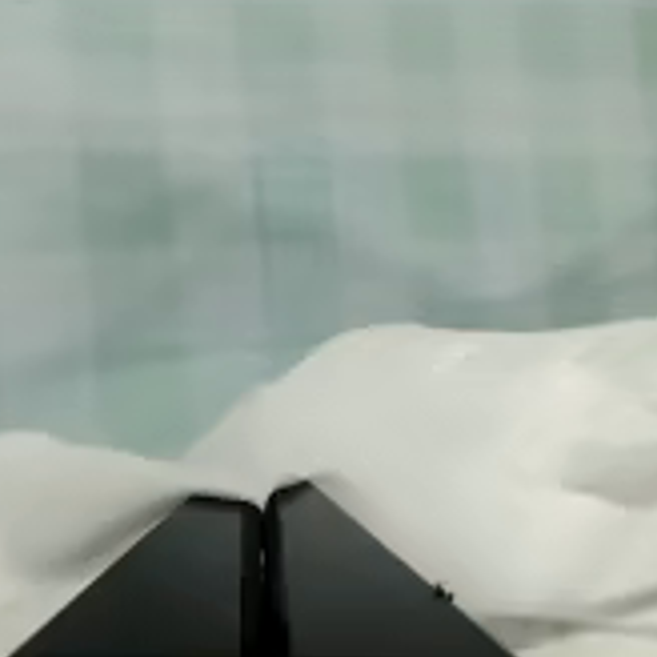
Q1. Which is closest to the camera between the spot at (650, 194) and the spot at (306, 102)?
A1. The spot at (306, 102)

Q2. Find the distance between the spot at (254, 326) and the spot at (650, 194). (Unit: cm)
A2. About 24.3 cm

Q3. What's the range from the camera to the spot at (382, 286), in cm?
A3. About 44.9 cm

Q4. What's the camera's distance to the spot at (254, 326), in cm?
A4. About 41.8 cm

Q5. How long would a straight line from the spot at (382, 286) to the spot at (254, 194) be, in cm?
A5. About 7.4 cm

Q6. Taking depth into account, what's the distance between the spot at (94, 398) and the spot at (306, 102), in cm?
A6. About 16.6 cm

